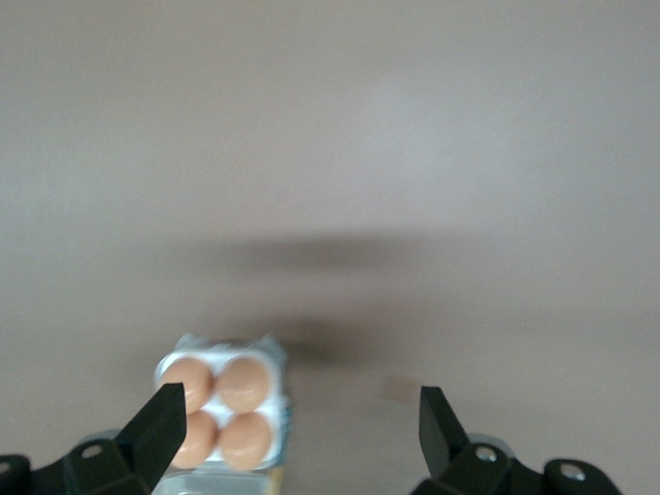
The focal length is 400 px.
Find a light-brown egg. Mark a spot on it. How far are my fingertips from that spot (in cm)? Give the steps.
Where the fingertips would meet: at (306, 394), depth ~ 16.4 cm
Light-brown egg: at (243, 381), depth ~ 30.4 cm
Forward = object depth - fingertip depth = 30.4 - 16.4 = 14.0 cm
Right of the fingertips ~ -5.7 cm
Down from the fingertips ~ 4.1 cm
Distance = sqrt(forward**2 + right**2 + down**2) = sqrt(14.0**2 + (-5.7)**2 + 4.1**2) = 15.7 cm
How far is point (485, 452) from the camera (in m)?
0.10
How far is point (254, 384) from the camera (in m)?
0.30
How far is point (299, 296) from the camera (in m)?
0.34
